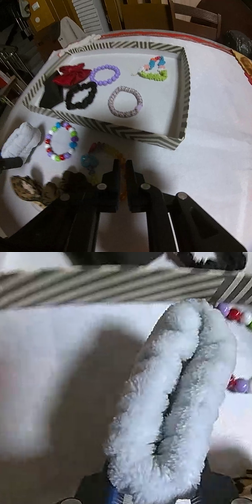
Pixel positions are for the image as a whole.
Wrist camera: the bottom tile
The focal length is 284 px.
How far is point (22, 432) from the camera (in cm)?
14.0
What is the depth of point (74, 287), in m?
0.152
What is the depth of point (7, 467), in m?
0.132
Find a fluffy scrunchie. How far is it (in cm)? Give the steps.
Pixel: (172, 406)
Edge pixels: (124, 389), (217, 418)
Span in pixels = √((217 - 124)² + (418 - 389)²) = 97 px
Physical span ≈ 3.4 cm
Distance = focal length × physical span / span in pixels = 284 × 3.4 / 97 = 10.0 cm
